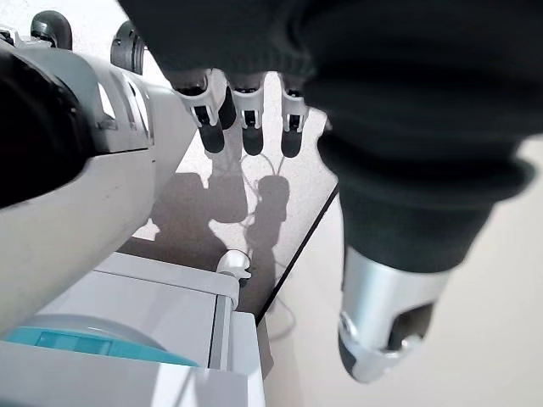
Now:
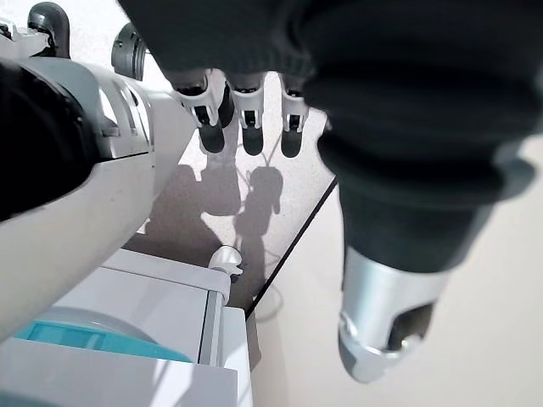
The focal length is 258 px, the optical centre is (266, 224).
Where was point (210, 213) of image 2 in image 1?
[217, 217]
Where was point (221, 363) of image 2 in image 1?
[231, 369]
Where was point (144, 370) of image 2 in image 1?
[147, 374]
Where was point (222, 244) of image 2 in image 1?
[230, 248]
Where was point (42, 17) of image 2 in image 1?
[45, 25]
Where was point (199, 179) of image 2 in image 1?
[206, 186]
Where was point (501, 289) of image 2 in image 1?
[529, 281]
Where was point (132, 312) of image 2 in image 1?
[140, 318]
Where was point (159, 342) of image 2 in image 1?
[169, 350]
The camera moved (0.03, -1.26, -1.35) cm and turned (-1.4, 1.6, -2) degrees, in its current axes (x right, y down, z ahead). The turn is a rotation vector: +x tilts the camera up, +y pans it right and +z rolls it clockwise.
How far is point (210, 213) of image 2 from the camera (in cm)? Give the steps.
In image 1: (217, 217)
Lens distortion: small
Without the rotation = (217, 217) rotated by (1.4, -1.6, 2) degrees = (210, 209)
Shift in y = 209 − 213 = -4 px, too small to triangulate
Estimated depth ≈ 78.4 cm
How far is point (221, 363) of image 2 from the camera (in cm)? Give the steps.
In image 1: (231, 369)
Lens distortion: small
Without the rotation = (231, 369) rotated by (1.4, -1.6, 2) degrees = (219, 360)
Shift in y = 360 − 363 = -3 px, too small to triangulate
Estimated depth ≈ 52.9 cm
